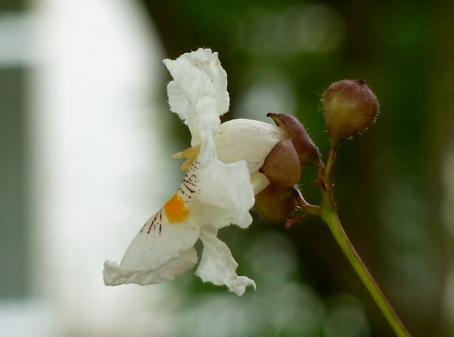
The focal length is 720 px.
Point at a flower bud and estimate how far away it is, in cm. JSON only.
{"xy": [348, 109], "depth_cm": 12.4}
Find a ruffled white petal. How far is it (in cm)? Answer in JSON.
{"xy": [197, 90], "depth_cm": 12.3}
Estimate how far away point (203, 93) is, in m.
0.12
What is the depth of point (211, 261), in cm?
12.6
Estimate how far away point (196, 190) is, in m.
0.12
